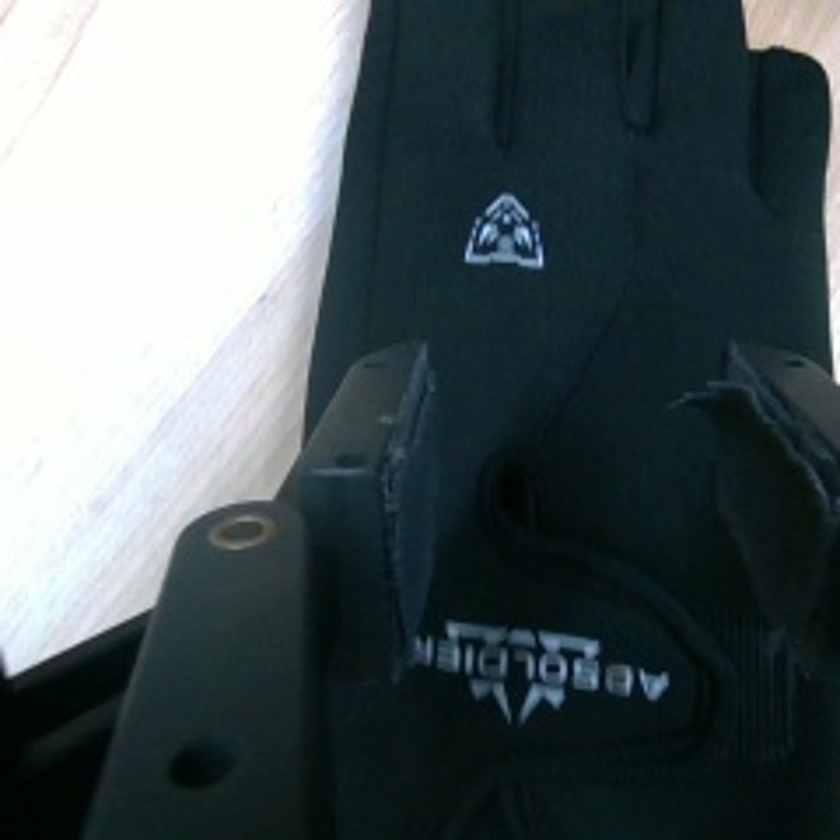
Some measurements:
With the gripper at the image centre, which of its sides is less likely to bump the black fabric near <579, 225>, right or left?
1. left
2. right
1
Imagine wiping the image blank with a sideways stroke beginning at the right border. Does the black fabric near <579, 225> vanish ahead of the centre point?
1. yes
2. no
1
